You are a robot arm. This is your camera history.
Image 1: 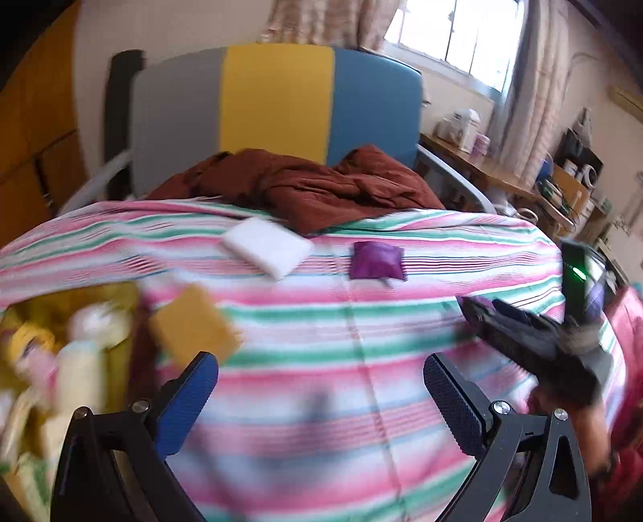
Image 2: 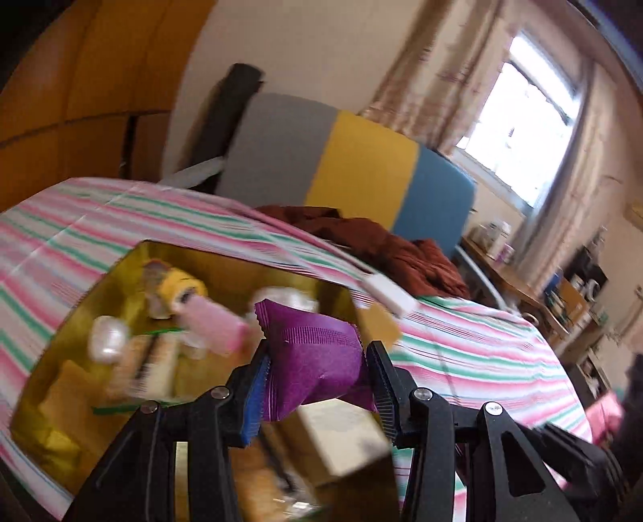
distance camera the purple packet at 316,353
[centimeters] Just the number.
10.0
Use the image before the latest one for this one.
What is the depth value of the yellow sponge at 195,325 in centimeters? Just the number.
16.8
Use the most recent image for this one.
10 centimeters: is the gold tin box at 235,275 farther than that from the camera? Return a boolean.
True
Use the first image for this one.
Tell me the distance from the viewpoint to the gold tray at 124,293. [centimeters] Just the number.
17.2
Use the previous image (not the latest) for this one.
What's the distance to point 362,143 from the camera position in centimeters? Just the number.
80.2
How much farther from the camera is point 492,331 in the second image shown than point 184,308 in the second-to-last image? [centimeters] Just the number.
33.4
